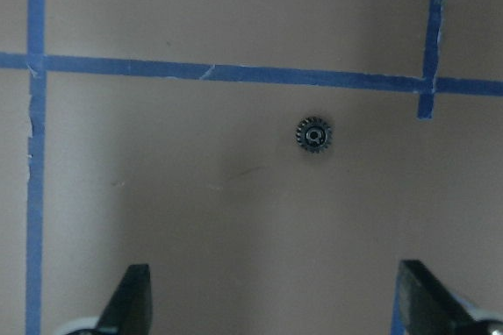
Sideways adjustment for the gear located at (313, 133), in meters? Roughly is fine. Right: 0.03 m
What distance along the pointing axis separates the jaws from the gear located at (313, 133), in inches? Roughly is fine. Around 4 in
